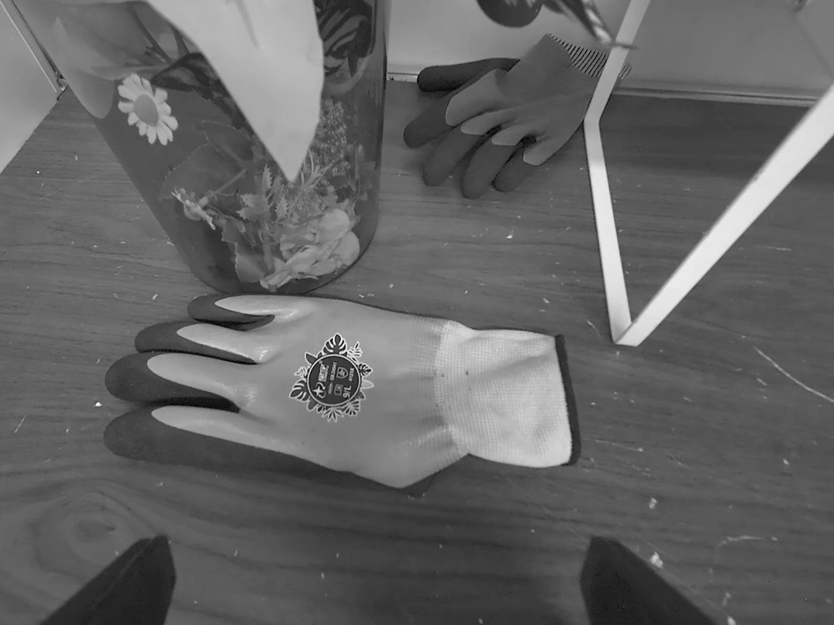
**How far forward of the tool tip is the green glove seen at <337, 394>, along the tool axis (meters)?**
In the gripper's forward direction, the gap from the tips to the green glove seen at <337, 394> measures 0.115 m.

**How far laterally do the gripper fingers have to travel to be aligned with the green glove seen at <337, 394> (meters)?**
I need to move sideways to line up with the green glove seen at <337, 394>, and the move is 0.015 m left.

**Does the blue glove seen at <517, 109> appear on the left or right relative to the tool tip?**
The blue glove seen at <517, 109> lies to the gripper's right.

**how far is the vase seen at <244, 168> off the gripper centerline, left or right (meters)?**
Measured sideways from the fingers, the position of the vase seen at <244, 168> is 0.055 m left.

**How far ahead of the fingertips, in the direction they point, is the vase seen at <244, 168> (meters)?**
In the gripper's forward direction, the gap from the tips to the vase seen at <244, 168> measures 0.135 m.

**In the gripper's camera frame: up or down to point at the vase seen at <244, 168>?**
As shown by the wrist cam, the gripper reaches the vase seen at <244, 168> in aim by moving up.

